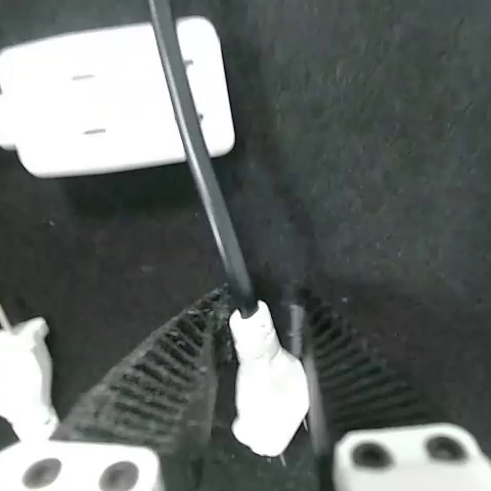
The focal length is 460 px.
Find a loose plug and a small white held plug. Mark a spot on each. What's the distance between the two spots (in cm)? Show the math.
Loose plug: at (6, 373), depth ≈ 13.0 cm
Small white held plug: at (264, 394), depth ≈ 11.6 cm
Gap in the image plane ≈ 7.2 cm
Depth gap = 13.0 - 11.6 = 1.4 cm
Straight-line distance = √(gap in the image plane² + depth gap²) = √(7.2² + 1.4²) = 7.3 cm
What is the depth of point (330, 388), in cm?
9.2
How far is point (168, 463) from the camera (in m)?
0.076
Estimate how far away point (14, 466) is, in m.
0.070
